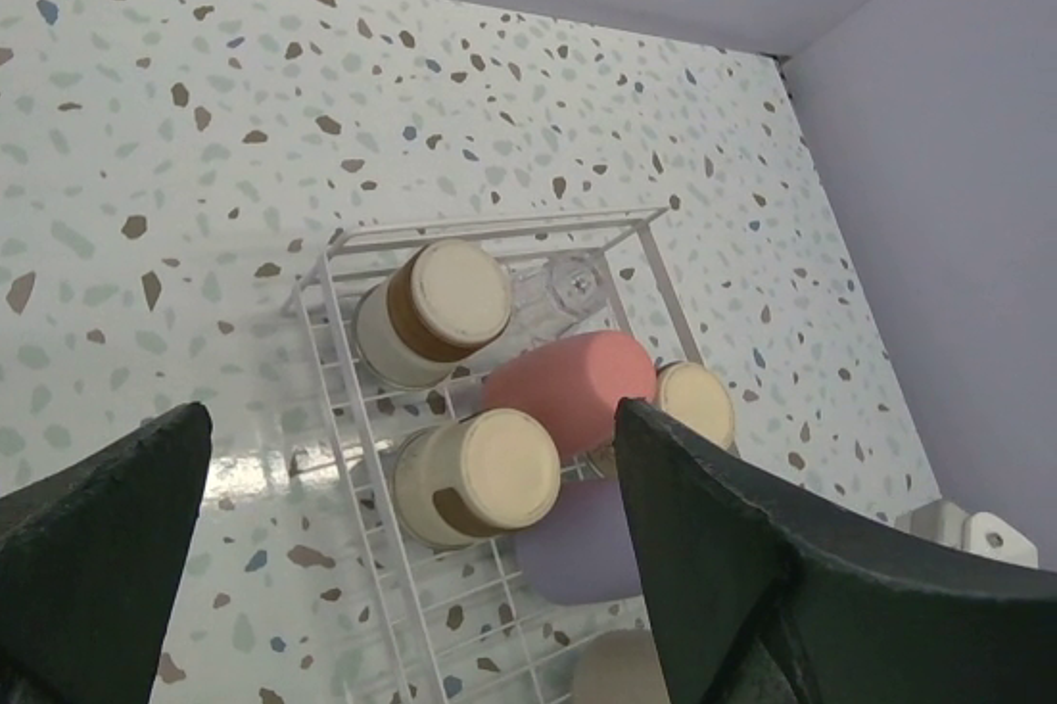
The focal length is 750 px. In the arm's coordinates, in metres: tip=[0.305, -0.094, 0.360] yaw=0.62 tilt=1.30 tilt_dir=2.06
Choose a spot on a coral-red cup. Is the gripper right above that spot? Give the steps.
Coral-red cup: pixel (574, 380)
Going straight down, the gripper lands at: (179, 556)
Gap right in the picture ≈ 0.188 m
Gap up in the picture ≈ 0.093 m
Picture right, in the arm's axes = (cos(yaw), sin(yaw)) = (cos(0.62), sin(0.62)) = (0.814, 0.581)
Picture up, in the arm's axes = (-sin(yaw), cos(yaw)) = (-0.581, 0.814)
Move = gap right × picture right + gap up × picture up = 0.188 × (0.814, 0.581) + 0.093 × (-0.581, 0.814) = (0.099, 0.185) m
Goal = tip + move = (0.305, -0.094) + (0.099, 0.185) = (0.404, 0.091) m
Distance to move = √(0.099² + 0.185²) = 0.210 m
Lined up (within 0.02 m)? 0.210 ≥ 0.02, so no
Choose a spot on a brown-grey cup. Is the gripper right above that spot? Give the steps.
Brown-grey cup: pixel (432, 311)
Going straight down, the gripper lands at: (179, 556)
Gap right in the picture ≈ 0.101 m
Gap up in the picture ≈ 0.124 m
Picture right, in the arm's axes = (cos(yaw), sin(yaw)) = (cos(0.62), sin(0.62)) = (0.814, 0.581)
Picture up, in the arm's axes = (-sin(yaw), cos(yaw)) = (-0.581, 0.814)
Move = gap right × picture right + gap up × picture up = 0.101 × (0.814, 0.581) + 0.124 × (-0.581, 0.814) = (0.010, 0.160) m
Goal = tip + move = (0.305, -0.094) + (0.010, 0.160) = (0.315, 0.066) m
Distance to move = √(0.010² + 0.160²) = 0.160 m
Lined up (within 0.02 m)? 0.160 ≥ 0.02, so no
